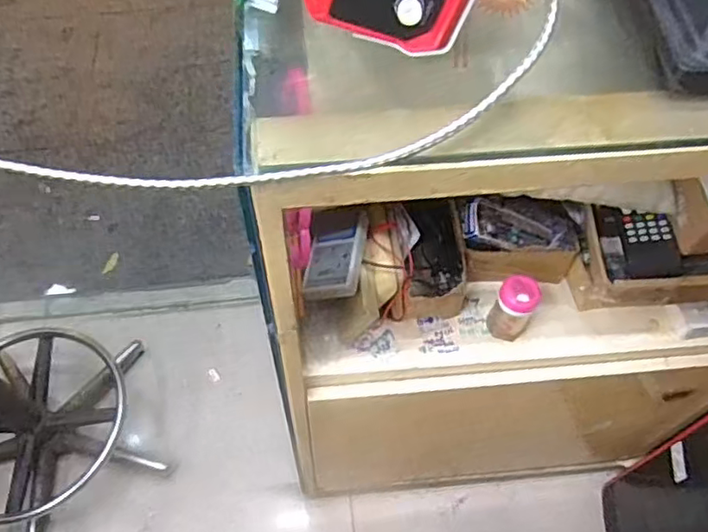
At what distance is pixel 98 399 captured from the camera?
1.17m

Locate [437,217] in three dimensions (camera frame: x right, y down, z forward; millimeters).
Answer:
(99, -57, 734)

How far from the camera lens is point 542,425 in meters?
1.18

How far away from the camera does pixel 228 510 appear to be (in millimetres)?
1117

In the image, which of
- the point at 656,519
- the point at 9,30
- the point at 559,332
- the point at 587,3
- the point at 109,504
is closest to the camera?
the point at 587,3

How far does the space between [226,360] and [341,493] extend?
0.38 meters

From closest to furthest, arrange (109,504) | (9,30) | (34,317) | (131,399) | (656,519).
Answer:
1. (656,519)
2. (109,504)
3. (131,399)
4. (34,317)
5. (9,30)

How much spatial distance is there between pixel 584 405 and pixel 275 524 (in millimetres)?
629

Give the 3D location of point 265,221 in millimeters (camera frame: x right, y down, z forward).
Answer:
(-62, -31, 430)

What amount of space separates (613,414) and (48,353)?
1.09 m

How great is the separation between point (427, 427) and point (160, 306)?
659 millimetres

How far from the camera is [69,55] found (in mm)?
2090

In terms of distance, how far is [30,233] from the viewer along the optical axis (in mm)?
1617

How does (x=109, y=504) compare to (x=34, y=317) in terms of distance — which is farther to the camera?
(x=34, y=317)

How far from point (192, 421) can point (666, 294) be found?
0.90 meters

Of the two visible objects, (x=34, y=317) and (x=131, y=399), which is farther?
(x=34, y=317)

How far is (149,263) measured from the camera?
155.8 centimetres

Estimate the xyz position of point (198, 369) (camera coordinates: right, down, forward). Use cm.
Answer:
(-33.0, 22.1, 128.2)

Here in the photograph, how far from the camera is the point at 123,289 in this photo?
57.34 inches

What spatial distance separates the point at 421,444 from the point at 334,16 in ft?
2.98

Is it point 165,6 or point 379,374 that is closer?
point 379,374

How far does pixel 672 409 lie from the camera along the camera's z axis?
1.08 metres

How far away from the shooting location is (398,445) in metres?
1.14
